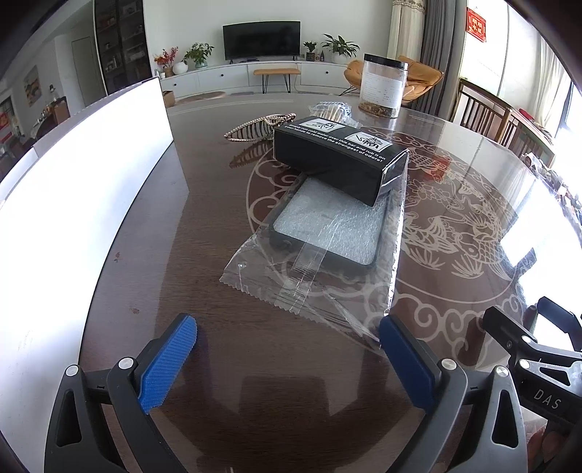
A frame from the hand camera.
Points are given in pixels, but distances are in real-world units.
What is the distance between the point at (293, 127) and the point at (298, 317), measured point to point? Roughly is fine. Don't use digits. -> Fifteen centimetres
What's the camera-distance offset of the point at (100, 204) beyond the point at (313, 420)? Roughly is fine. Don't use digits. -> Four centimetres
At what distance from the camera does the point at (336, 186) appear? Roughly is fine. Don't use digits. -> Sixteen centimetres
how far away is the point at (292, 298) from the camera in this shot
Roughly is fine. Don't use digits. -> Twelve centimetres
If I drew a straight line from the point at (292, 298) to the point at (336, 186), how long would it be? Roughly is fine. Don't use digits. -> Nine centimetres
